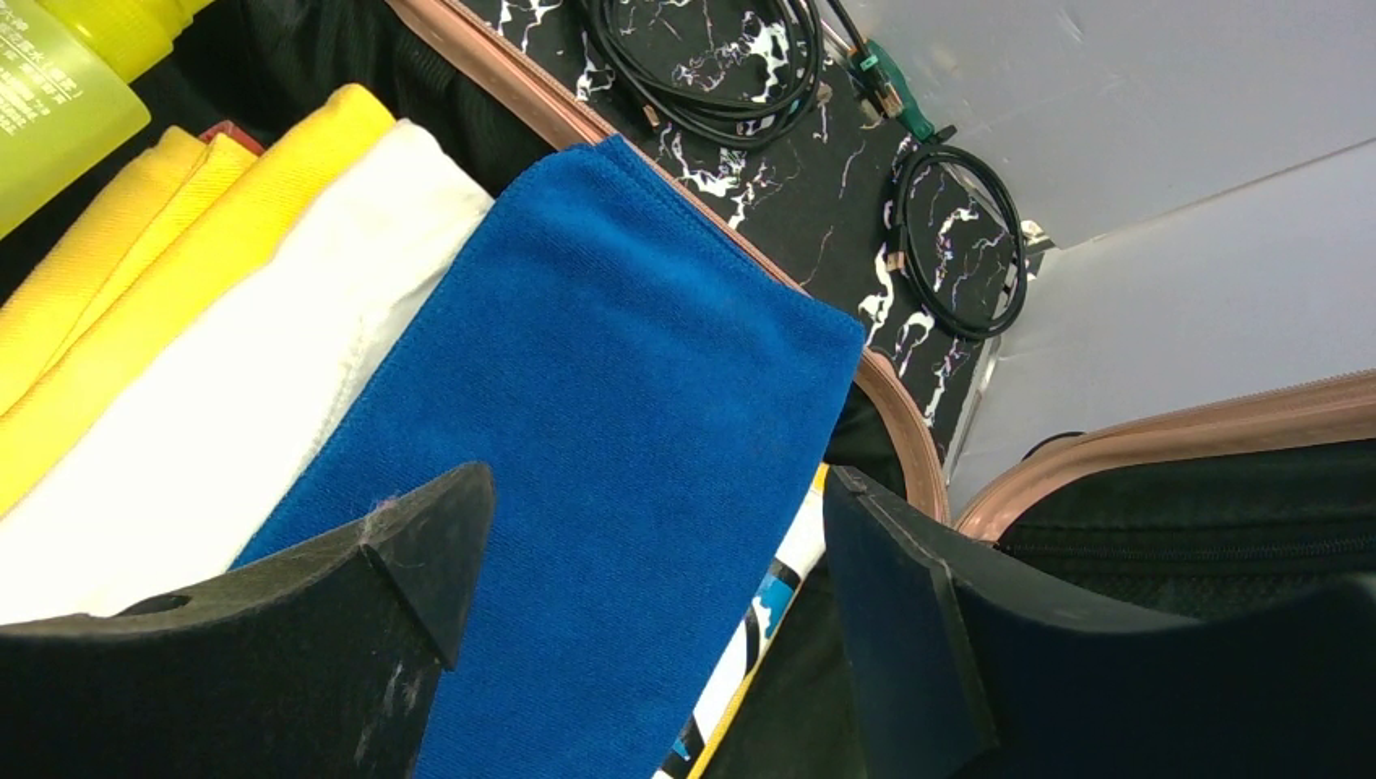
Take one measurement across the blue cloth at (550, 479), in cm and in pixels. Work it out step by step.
Physical span ≈ 14.5 cm
Edges: (386, 360), (738, 615)
Apparent span = √((738 - 386)² + (615 - 360)²) = 435 px
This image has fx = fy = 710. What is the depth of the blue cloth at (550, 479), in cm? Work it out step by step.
Depth = focal length × physical span / apparent span = 710 × 14.5 / 435 = 23.7 cm
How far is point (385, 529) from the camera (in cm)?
10.3
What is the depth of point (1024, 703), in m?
0.063
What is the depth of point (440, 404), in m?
0.219
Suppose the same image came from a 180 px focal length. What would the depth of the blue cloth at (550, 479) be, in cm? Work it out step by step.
Depth = focal length × physical span / apparent span = 180 × 14.5 / 435 = 6.0 cm
